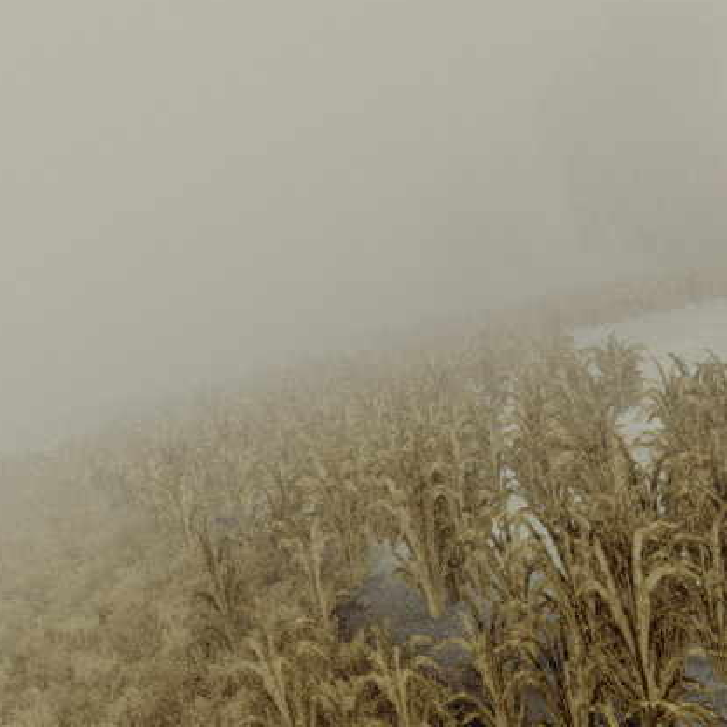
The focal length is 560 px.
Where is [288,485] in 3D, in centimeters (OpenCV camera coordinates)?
(-135, 209, 961)

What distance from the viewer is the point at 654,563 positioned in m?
4.73

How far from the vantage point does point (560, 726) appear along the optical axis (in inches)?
156

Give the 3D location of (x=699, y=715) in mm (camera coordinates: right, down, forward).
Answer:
(1615, 1721, 3064)

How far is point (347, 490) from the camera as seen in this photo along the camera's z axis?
25.9 feet

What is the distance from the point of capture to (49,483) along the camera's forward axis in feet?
60.2

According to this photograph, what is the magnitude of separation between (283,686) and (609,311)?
28.3m

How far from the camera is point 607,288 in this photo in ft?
102

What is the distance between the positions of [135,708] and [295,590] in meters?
2.49

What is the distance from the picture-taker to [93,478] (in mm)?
16226

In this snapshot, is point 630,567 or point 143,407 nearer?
point 630,567

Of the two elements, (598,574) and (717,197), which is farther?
(717,197)

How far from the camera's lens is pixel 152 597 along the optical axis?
28.4 feet

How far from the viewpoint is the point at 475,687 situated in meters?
5.63

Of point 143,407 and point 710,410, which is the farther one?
point 143,407

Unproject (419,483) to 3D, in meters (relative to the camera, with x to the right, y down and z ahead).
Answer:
(0.61, 1.42, 6.87)

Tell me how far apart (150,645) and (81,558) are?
5286 mm

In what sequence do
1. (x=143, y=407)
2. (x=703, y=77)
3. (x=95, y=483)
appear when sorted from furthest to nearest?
(x=703, y=77), (x=143, y=407), (x=95, y=483)

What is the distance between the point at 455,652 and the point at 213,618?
3095mm

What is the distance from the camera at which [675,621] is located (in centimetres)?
485

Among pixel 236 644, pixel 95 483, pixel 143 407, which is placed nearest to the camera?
pixel 236 644
